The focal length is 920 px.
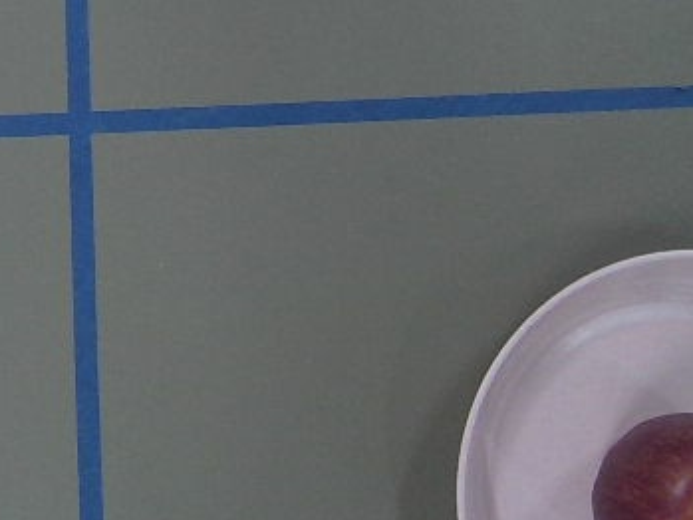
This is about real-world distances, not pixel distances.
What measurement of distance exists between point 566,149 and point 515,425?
120 millimetres

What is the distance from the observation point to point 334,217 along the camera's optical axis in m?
0.398

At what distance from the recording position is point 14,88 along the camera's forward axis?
381 millimetres

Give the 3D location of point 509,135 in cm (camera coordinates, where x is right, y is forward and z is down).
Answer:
(7.0, 40.8, -5.4)

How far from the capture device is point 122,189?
1.269ft

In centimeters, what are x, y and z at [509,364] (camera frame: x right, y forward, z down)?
(6.8, 40.0, 4.4)

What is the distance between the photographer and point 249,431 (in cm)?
39.2

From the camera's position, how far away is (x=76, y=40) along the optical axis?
0.385 metres

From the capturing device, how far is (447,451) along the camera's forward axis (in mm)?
403

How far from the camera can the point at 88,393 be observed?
38.4 centimetres

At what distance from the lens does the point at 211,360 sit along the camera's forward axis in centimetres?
39.1

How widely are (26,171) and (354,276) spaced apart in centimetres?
14.8

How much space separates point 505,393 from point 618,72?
148mm

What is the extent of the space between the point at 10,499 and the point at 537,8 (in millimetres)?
309

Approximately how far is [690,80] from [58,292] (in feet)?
0.947

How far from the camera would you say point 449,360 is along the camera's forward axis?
403mm

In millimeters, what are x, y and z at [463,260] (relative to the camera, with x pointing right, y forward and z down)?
(50, 404, 0)

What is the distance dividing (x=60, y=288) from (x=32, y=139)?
6.5 centimetres
